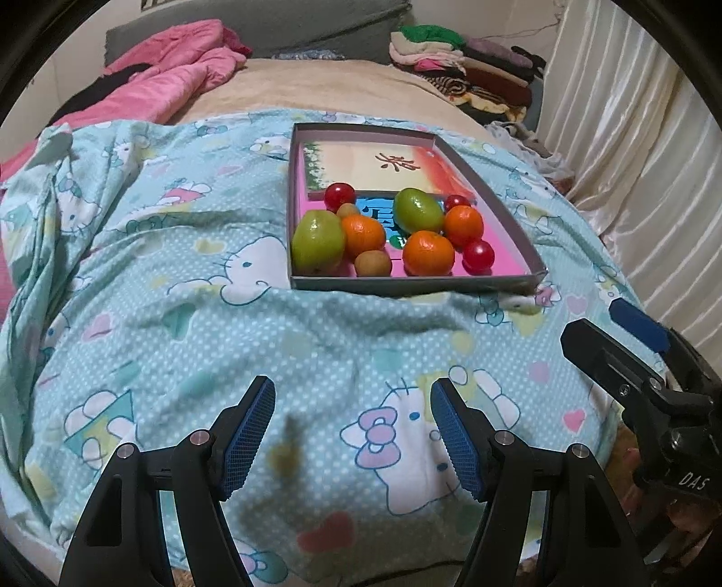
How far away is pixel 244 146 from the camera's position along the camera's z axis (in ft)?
1.051

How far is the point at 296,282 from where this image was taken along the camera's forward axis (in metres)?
0.174

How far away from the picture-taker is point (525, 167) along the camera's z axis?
1.475 ft

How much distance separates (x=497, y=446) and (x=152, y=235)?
0.295 metres

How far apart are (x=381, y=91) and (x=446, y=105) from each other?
21.9 cm

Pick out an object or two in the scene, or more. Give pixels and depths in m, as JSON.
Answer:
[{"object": "small brown fruit", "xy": [373, 263], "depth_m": 0.200}, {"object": "blue cartoon-print sheet", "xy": [189, 289], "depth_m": 0.168}, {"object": "printed card", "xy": [384, 164], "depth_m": 0.315}, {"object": "red cherry tomato", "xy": [478, 256], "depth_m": 0.223}, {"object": "shallow grey box", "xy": [406, 284], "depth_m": 0.187}, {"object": "orange", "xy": [363, 235], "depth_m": 0.206}]

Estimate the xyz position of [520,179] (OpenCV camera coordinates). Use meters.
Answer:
(0.305, -0.240, 0.406)

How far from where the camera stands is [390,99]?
2.010 ft

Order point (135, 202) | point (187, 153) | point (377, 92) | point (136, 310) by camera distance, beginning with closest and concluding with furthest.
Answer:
point (136, 310)
point (135, 202)
point (187, 153)
point (377, 92)

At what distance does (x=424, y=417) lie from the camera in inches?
6.56

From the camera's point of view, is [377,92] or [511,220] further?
[377,92]

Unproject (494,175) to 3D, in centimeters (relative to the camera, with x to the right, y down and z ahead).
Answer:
(23.6, -22.7, 39.0)

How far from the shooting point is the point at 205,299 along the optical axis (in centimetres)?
16.8

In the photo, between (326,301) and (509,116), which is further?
(509,116)

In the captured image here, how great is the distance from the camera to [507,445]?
6.8 centimetres

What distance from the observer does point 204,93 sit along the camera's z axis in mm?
565

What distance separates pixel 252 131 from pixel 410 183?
27.6cm

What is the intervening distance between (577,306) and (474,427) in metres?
0.271
